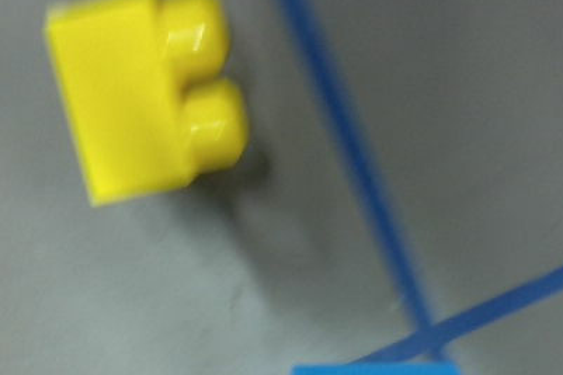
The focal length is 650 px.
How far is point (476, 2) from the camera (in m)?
0.269
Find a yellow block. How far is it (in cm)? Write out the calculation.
Position in the image: (138, 56)
Opposite edges: (67, 111), (220, 70)
Size in the image = sqrt((220 - 67)^2 + (111 - 70)^2) = 158 px
True size ≈ 6.0 cm
Depth = focal length * true size / size in the image = 650 * 6.0 / 158 = 24.7 cm
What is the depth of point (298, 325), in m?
0.309
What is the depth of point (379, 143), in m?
0.286
